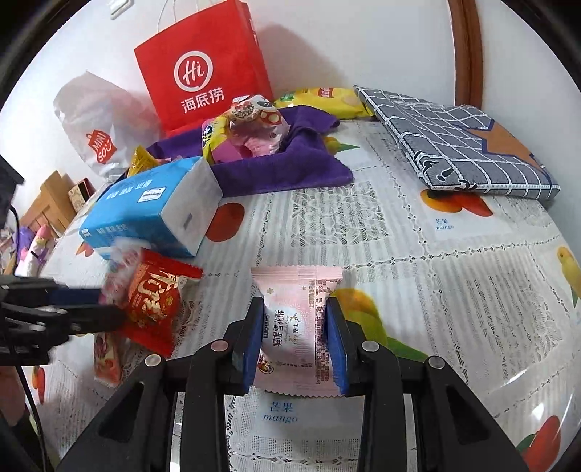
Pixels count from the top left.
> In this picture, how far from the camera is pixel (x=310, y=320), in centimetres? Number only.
10.5
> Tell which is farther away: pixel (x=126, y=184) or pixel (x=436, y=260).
pixel (x=126, y=184)
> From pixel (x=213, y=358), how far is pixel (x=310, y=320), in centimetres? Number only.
5.2
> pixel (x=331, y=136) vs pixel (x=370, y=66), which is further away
pixel (x=370, y=66)
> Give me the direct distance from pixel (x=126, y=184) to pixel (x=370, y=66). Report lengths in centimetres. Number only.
50.2
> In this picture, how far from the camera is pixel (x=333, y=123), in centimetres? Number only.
29.0
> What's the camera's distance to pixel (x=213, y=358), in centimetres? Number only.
6.8
